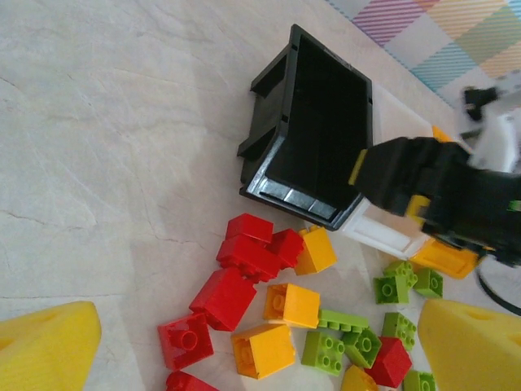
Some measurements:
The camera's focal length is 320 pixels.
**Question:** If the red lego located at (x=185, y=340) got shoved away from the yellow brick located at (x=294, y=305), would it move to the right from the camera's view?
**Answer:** No.

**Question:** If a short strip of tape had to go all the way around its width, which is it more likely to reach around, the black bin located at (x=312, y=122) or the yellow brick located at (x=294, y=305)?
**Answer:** The yellow brick.

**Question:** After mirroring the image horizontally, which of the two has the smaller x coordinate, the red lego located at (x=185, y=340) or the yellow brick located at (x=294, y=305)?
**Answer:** The yellow brick.

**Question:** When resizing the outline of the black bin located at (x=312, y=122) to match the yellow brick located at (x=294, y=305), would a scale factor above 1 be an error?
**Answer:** Yes.

